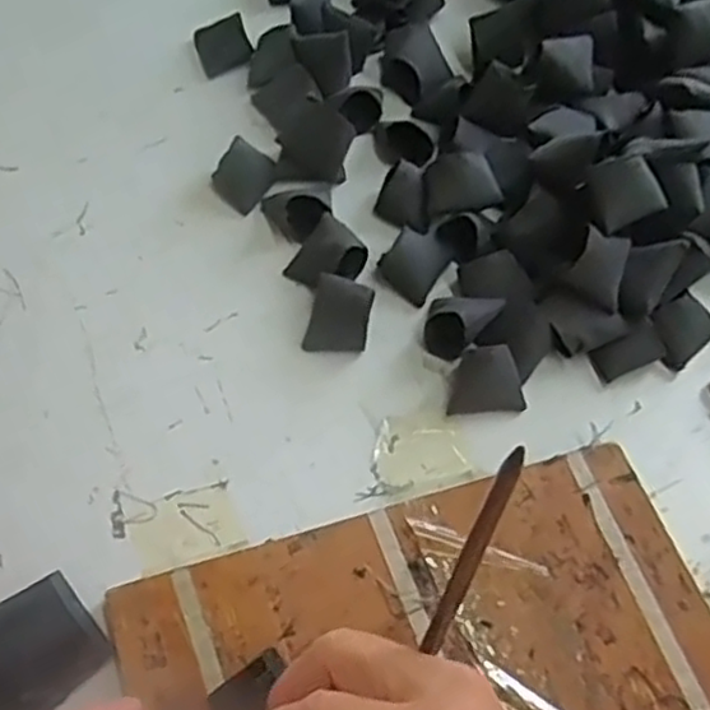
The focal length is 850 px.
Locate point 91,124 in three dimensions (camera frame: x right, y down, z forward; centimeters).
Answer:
(-17.7, -15.3, 57.1)

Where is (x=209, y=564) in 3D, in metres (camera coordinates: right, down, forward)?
(-0.071, 0.102, 0.400)

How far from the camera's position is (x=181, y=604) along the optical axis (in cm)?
38.8

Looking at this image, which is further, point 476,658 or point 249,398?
point 249,398

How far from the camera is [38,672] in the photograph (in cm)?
36.4

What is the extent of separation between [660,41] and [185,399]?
1.245ft

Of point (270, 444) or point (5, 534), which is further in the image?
point (270, 444)

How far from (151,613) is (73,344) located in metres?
0.171

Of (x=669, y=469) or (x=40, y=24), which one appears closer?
(x=669, y=469)

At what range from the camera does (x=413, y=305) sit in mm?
509

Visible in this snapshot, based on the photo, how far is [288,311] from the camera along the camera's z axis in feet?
1.647

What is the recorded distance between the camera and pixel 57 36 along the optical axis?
0.640 m

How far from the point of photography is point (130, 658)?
37.1 cm

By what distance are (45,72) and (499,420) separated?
1.327ft

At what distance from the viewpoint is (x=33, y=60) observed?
0.617m

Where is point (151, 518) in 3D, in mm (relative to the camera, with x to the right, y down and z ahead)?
(-105, 84, 423)

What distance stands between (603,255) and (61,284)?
309 millimetres

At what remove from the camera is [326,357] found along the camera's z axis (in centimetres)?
48.6

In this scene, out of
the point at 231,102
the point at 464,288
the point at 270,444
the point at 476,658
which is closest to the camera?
the point at 476,658

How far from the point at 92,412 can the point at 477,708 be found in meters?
0.289

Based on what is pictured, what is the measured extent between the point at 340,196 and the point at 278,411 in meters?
0.162

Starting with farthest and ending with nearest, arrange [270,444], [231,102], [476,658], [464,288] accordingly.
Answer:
[231,102] → [464,288] → [270,444] → [476,658]

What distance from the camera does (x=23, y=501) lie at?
1.381 ft
